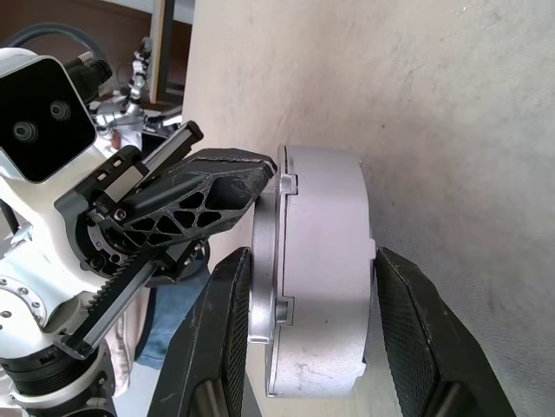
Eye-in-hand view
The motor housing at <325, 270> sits 9 centimeters from the camera.
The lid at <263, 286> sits 10 centimeters from the camera.
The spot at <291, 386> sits 10 centimeters from the camera.
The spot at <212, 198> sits 11 centimeters from the camera.
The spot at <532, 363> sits 8 centimeters from the camera.
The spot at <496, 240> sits 9 centimeters from the camera.
